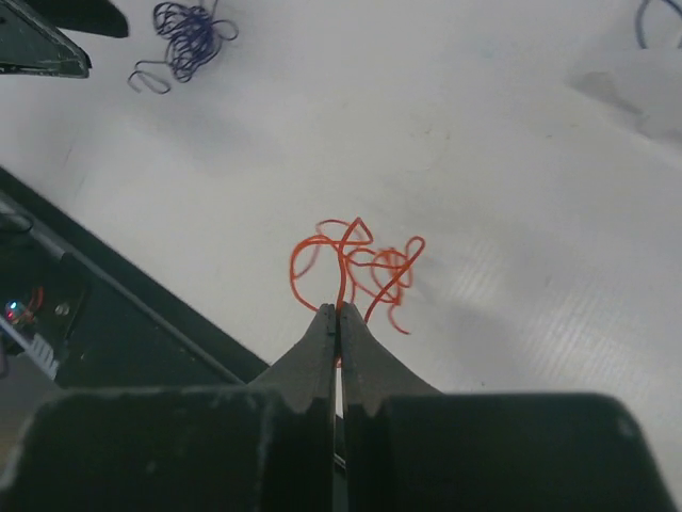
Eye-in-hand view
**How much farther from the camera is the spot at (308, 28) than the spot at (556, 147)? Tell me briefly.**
Approximately 8.4cm.

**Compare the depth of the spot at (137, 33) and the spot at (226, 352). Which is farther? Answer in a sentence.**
That's the spot at (137, 33).

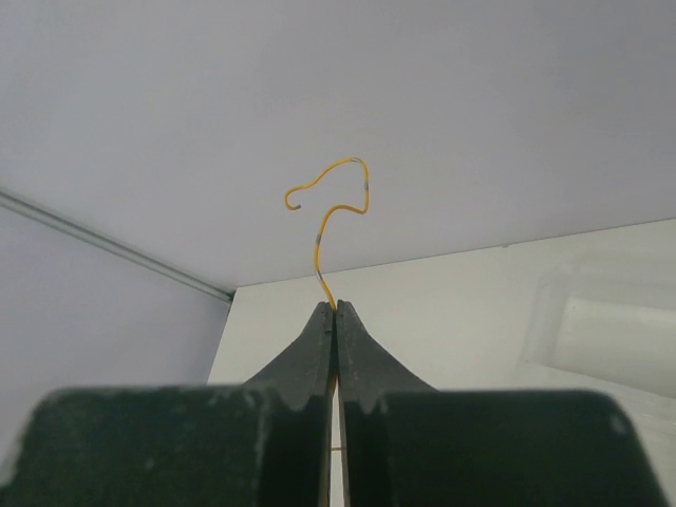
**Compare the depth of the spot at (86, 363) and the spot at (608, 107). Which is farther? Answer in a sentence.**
That's the spot at (86, 363).

